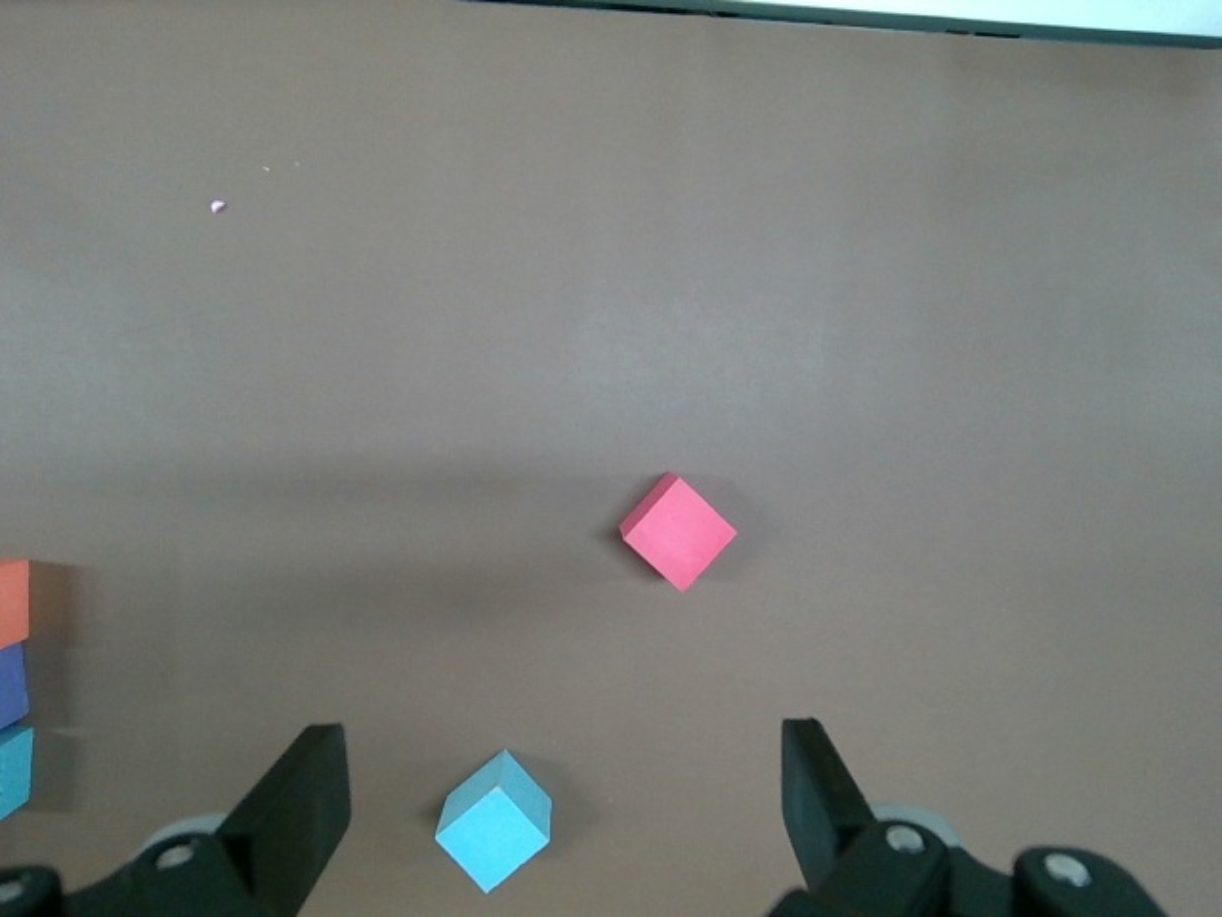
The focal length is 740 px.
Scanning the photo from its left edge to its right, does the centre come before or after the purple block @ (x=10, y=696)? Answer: after
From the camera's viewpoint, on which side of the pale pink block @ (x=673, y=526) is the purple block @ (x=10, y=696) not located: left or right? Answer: right
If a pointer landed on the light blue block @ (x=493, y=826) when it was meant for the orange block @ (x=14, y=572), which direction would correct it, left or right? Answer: left
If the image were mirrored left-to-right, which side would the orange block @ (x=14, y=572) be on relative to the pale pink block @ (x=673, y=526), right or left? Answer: right
